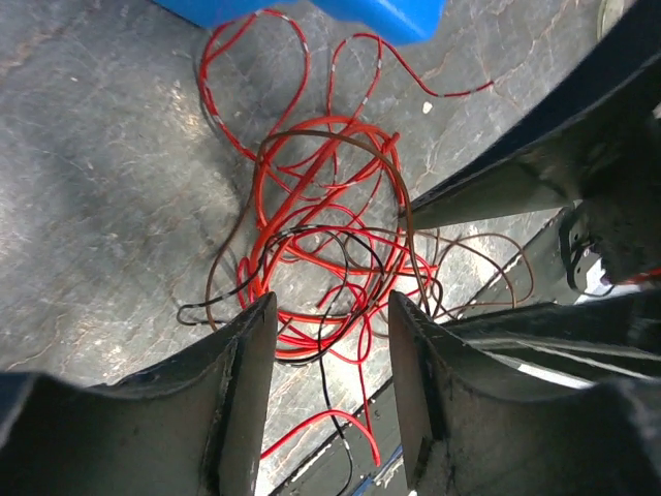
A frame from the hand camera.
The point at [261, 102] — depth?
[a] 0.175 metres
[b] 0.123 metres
[a]
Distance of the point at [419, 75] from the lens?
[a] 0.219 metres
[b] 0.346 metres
[a]
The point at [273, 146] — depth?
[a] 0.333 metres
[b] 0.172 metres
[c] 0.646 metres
[b]
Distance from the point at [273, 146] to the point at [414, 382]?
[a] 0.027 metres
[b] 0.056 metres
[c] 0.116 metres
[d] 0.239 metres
[c]
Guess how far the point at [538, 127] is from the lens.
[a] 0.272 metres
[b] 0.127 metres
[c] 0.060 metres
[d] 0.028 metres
[b]
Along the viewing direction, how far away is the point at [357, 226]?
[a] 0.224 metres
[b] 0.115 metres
[a]
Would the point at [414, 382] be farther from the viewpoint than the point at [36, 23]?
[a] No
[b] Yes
[a]
